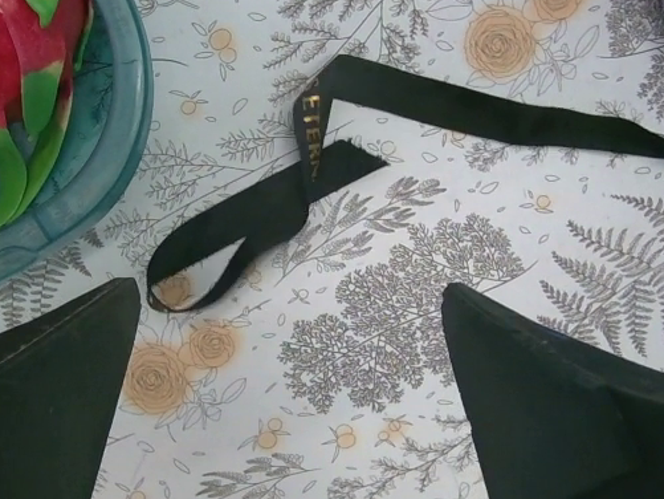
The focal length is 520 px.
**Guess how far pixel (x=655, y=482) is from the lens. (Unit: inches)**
Maybe 3 in.

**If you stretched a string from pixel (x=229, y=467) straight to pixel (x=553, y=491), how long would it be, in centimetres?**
About 26 cm apart.

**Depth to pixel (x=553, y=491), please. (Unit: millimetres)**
Roughly 91 mm from the viewpoint.

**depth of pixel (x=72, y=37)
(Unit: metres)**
Roughly 0.23 m from the viewpoint.

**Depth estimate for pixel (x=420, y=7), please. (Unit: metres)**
0.29 m.

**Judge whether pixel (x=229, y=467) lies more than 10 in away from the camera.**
Yes

